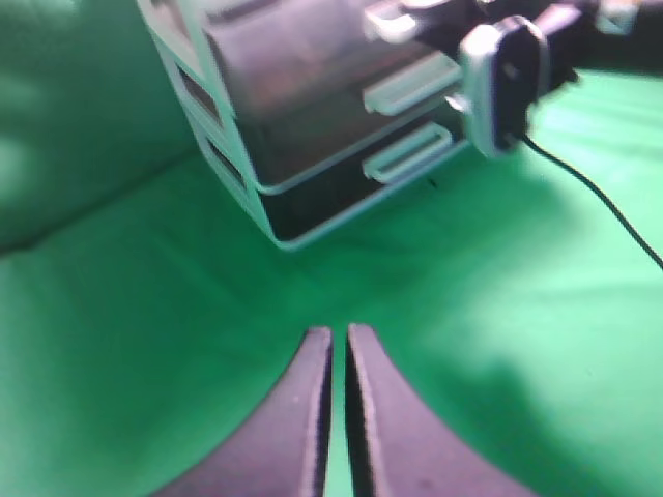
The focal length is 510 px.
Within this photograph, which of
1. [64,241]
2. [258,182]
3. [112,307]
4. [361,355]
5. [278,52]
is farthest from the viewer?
[64,241]

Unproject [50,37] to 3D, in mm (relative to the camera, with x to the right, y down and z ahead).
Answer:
(-287, -198, 525)

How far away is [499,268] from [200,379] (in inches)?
12.35

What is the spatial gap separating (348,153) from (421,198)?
120mm

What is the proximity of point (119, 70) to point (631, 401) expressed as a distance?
1.981ft

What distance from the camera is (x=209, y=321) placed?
1.727ft

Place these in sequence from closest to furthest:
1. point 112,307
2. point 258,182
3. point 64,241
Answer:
point 258,182
point 112,307
point 64,241

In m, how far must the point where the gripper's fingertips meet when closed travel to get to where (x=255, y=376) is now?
0.380

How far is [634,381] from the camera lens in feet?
1.400

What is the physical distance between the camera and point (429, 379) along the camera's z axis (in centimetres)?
45.3

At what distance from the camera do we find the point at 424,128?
0.576 m

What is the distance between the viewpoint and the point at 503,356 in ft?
1.498

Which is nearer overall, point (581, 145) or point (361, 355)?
point (361, 355)

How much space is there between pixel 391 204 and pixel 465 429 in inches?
10.49

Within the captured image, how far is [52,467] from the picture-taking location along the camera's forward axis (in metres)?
0.448

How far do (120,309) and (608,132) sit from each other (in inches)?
23.75

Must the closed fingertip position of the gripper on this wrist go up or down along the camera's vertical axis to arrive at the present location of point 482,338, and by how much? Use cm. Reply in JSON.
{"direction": "down", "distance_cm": 6.6}

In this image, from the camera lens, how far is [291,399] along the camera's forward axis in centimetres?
8.6

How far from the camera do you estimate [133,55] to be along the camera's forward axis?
0.583 meters

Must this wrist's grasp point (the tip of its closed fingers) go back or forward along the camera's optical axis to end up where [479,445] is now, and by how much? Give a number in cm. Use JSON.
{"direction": "forward", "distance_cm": 29.0}

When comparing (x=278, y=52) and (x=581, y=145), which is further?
(x=581, y=145)

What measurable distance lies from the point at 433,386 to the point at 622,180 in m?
0.326

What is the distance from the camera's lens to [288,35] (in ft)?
1.330

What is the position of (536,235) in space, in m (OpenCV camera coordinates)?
(0.215, 0.004, 0.539)

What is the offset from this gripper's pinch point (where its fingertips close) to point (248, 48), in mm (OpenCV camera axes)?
(-66, -173, 273)

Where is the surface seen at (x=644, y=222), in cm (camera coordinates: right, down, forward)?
(32.3, -1.0, 53.0)

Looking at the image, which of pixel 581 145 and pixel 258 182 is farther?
pixel 581 145
